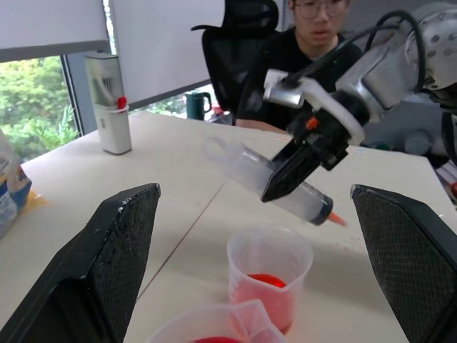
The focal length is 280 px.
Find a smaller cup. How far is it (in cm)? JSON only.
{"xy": [276, 273], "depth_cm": 28.7}
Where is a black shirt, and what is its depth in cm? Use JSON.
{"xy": [281, 53], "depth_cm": 88.8}
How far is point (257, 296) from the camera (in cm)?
24.0
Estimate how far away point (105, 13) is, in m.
0.877
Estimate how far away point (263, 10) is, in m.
1.104
